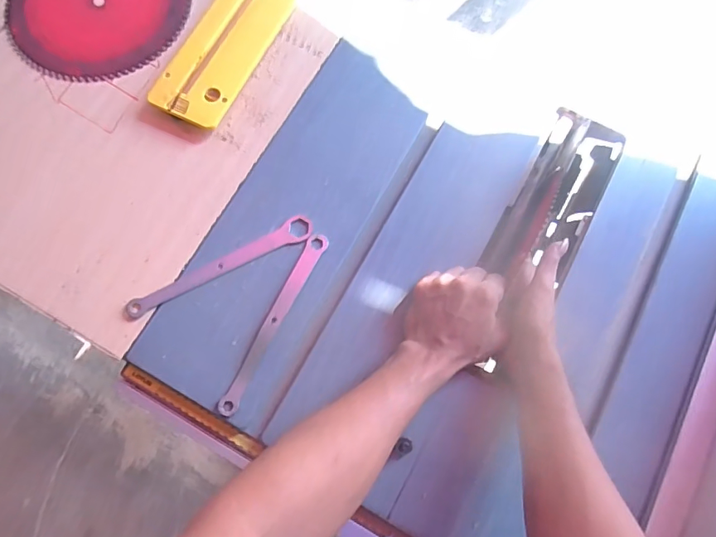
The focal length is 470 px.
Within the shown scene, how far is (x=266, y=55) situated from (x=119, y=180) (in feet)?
0.794

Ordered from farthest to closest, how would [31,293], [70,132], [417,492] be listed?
1. [70,132]
2. [31,293]
3. [417,492]

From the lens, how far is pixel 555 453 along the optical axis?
0.378 m

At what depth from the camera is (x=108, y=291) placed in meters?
0.518

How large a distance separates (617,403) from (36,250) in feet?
2.172

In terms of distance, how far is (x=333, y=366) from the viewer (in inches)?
19.91

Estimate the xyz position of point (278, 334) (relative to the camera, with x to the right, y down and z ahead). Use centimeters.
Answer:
(-8.6, 7.1, 50.4)

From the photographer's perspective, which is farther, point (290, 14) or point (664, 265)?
point (290, 14)

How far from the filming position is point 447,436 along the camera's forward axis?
484 mm

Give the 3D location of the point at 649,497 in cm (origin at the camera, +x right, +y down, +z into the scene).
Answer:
(28.9, 22.7, 46.3)

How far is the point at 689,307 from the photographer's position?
0.522 metres

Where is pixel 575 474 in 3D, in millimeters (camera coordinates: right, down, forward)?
(170, 161, 366)

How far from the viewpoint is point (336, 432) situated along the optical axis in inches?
13.73

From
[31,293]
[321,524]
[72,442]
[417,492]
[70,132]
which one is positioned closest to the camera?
[321,524]

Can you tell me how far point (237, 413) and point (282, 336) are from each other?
92 millimetres

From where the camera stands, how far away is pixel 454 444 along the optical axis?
481 mm

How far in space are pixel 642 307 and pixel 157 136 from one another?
0.608 m

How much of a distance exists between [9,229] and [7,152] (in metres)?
0.102

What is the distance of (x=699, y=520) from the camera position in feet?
1.442

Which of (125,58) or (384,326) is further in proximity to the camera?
(125,58)

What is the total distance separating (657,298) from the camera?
531 mm

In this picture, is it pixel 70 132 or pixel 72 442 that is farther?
pixel 72 442

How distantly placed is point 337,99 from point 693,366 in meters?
0.506
